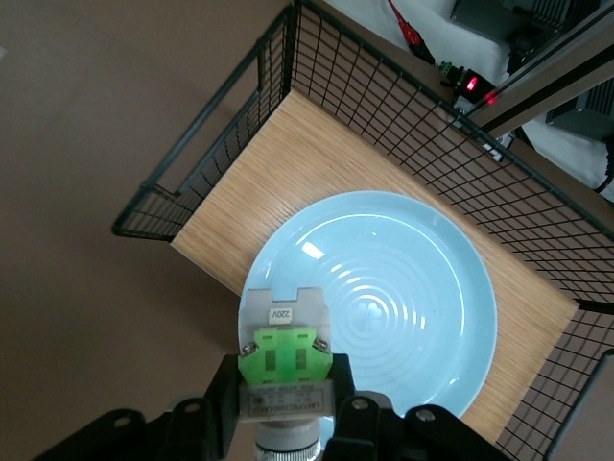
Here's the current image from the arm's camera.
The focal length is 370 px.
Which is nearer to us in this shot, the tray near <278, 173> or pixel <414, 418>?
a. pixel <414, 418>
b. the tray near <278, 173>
a.
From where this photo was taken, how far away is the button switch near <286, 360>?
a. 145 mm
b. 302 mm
a.
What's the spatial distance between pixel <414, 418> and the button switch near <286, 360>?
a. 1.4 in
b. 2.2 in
b.
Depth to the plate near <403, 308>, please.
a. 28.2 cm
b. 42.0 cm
a.
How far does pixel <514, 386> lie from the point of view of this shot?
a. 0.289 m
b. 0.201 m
a.
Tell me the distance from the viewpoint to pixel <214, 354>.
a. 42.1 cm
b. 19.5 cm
a.
